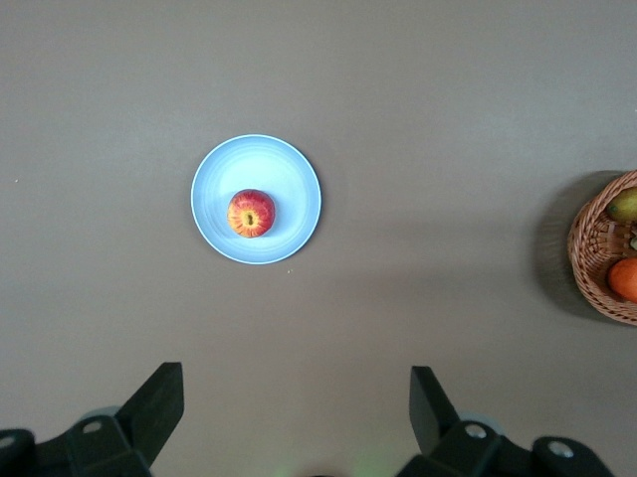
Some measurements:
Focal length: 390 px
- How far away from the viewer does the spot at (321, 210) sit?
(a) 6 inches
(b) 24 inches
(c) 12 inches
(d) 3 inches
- (b) 24 inches
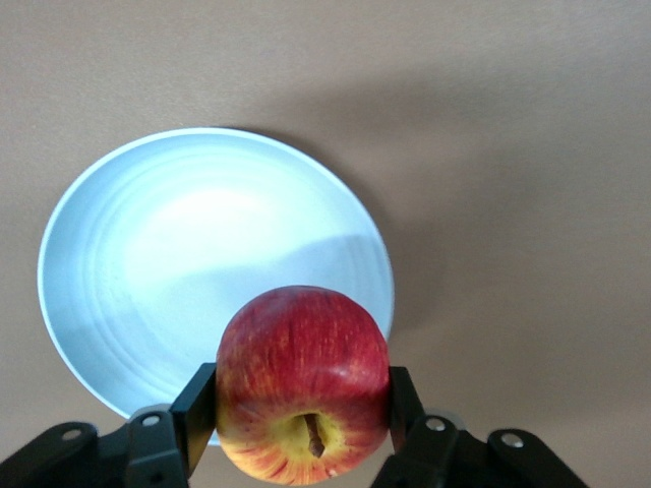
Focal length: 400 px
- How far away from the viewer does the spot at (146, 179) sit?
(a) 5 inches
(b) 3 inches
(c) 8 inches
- (c) 8 inches
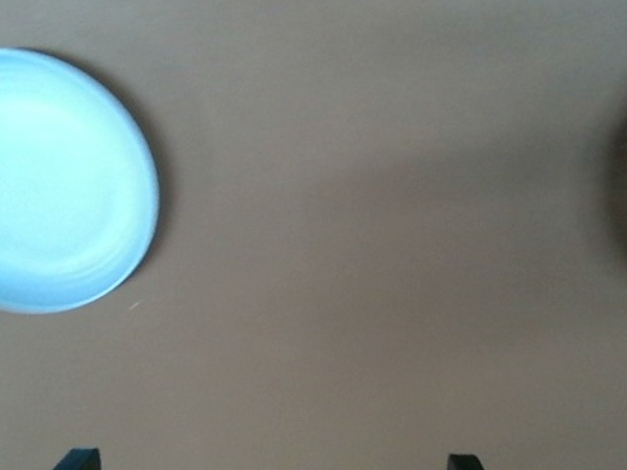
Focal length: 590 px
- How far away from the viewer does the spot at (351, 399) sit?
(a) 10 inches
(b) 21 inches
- (b) 21 inches
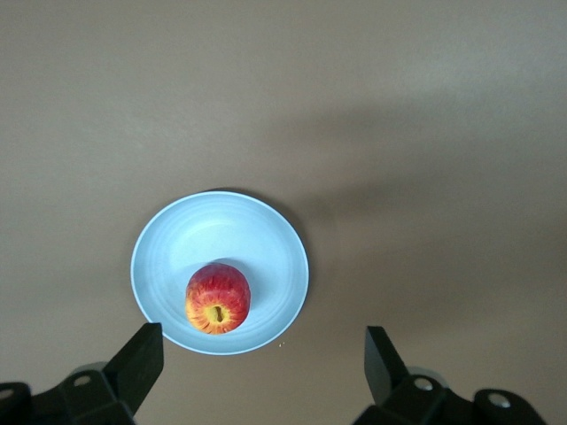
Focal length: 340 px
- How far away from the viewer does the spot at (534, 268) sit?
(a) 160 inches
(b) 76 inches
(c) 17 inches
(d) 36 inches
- (c) 17 inches
